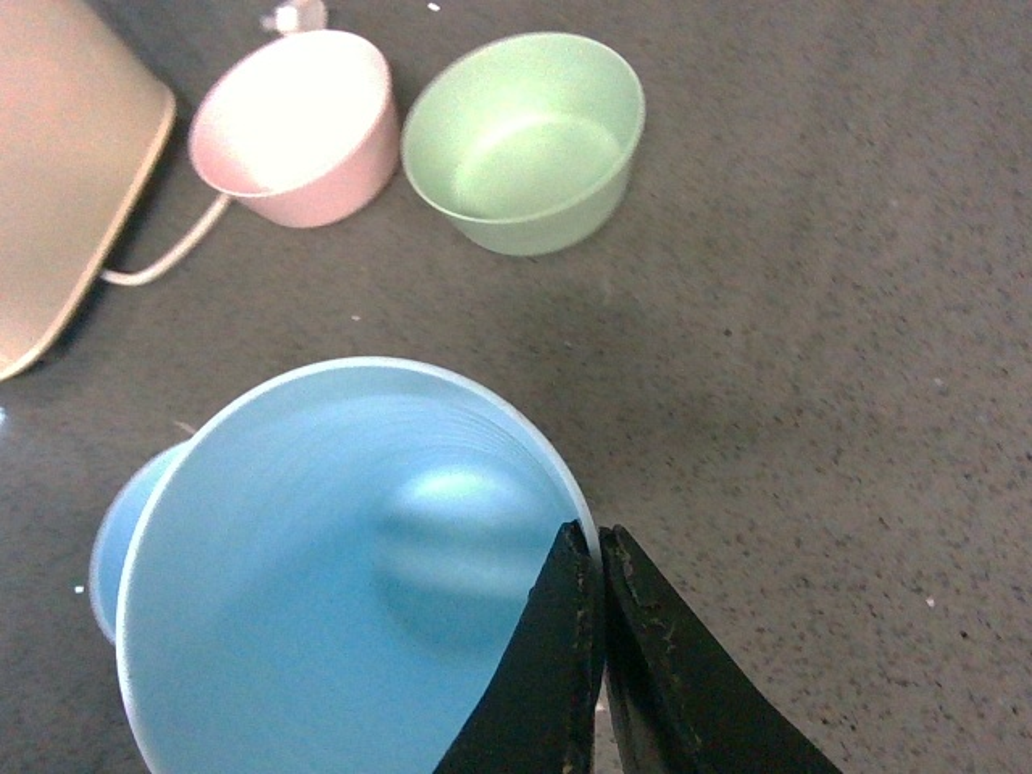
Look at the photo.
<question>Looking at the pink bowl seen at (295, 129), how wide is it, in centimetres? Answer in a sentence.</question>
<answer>The pink bowl seen at (295, 129) is roughly 11.8 centimetres across.</answer>
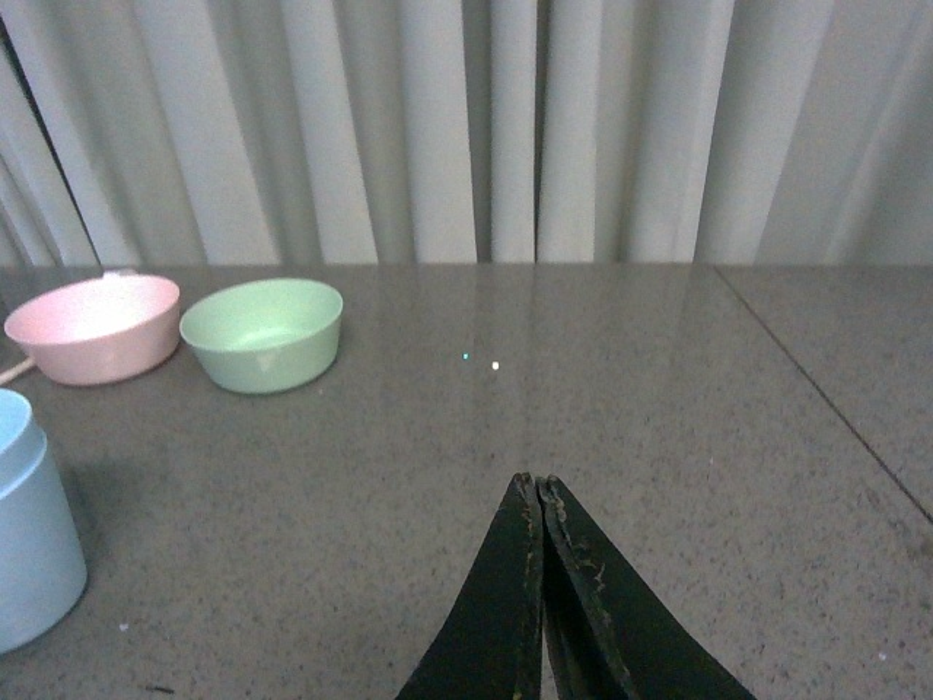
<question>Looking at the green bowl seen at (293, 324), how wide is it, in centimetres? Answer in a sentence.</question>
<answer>The green bowl seen at (293, 324) is roughly 11.1 centimetres across.</answer>
